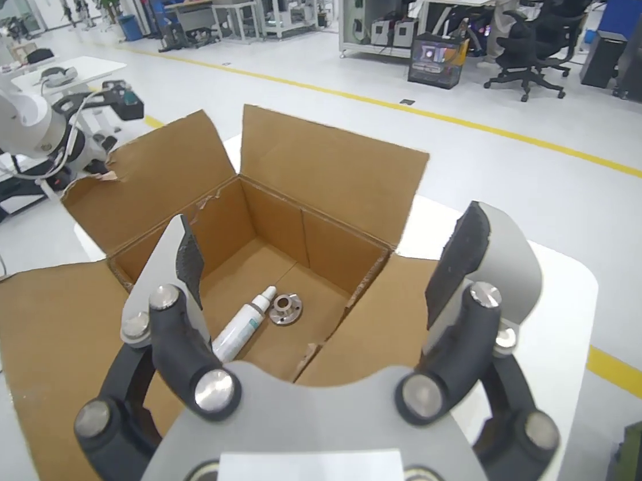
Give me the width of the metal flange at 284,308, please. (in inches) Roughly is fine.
2 inches.
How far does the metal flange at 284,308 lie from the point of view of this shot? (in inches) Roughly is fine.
17 inches.
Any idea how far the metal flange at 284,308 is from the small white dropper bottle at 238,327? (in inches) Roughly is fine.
3 inches.
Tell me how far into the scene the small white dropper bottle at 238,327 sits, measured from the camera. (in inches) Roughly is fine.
16 inches.
